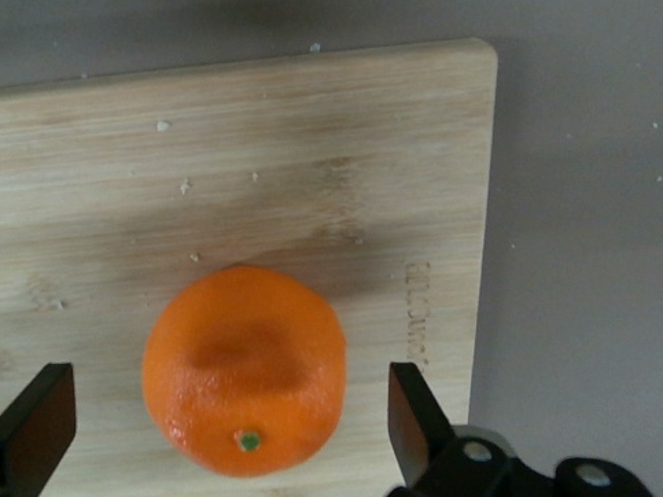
How far must I push the gripper forward so the fingertips line up with the orange at (243, 371)?
The orange at (243, 371): 0.2 inches.
